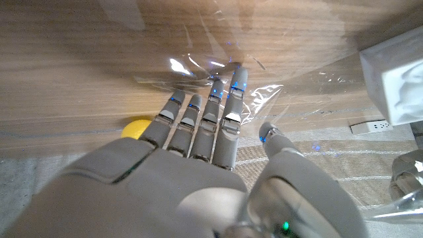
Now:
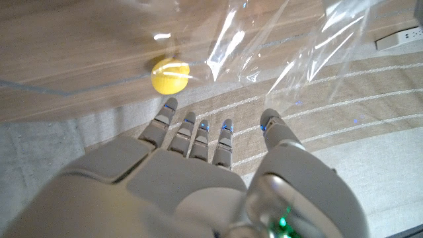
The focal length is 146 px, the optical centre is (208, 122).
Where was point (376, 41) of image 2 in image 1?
[350, 126]
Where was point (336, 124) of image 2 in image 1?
hidden
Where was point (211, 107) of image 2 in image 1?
hidden
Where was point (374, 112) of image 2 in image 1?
[360, 195]
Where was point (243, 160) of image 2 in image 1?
out of view
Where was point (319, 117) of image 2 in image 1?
hidden
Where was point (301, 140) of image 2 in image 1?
hidden
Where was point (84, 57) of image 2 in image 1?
[46, 109]
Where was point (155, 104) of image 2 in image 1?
hidden
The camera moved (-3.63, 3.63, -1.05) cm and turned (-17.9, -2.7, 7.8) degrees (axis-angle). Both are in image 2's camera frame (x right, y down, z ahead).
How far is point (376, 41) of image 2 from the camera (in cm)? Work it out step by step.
Same point in image 1: (350, 126)
Lens distortion: small, but non-square pixels can throw off triangulation
Depth: about 59.3 cm
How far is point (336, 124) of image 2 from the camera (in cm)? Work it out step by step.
Same point in image 1: hidden, so can't triangulate
Depth: about 60.1 cm
